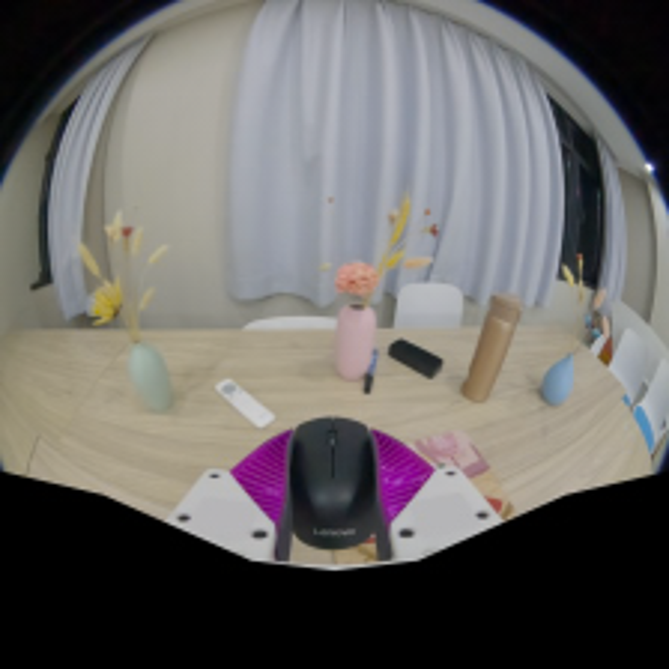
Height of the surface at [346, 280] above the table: 21.1 centimetres.
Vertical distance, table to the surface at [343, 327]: 11.3 centimetres.
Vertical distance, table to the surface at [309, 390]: 0.0 centimetres.
